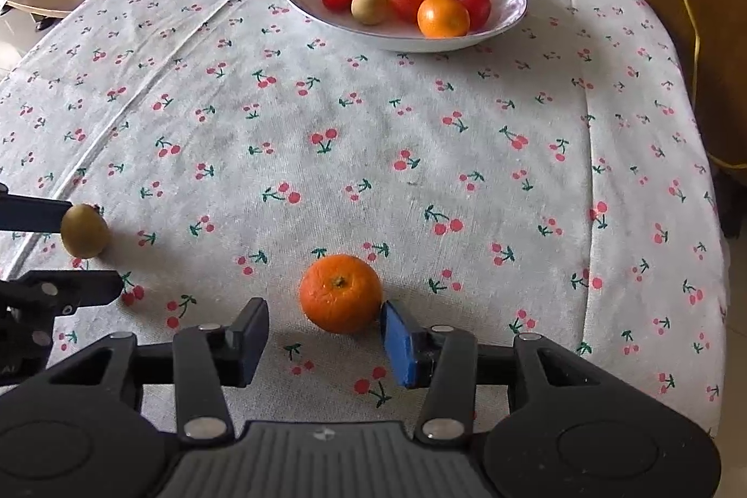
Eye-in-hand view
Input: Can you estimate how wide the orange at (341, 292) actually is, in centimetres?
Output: 3.0 cm.
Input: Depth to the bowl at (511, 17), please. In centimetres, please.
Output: 22.9 cm.
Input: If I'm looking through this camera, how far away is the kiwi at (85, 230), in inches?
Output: 6.8 in.
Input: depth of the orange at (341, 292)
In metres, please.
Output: 0.136 m.
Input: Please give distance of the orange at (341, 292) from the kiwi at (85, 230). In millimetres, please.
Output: 130 mm.
